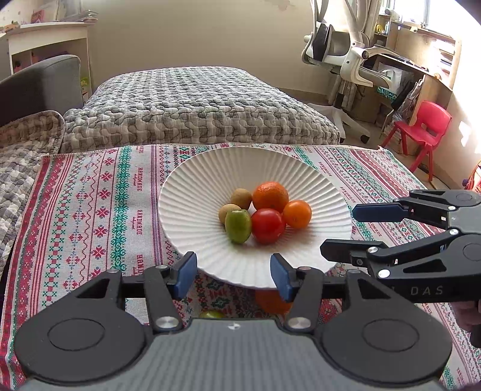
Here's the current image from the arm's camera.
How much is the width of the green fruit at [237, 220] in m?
0.026

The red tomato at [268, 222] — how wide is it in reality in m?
0.035

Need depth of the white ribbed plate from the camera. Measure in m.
0.258

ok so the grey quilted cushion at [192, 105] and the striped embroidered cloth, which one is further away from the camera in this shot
grey quilted cushion

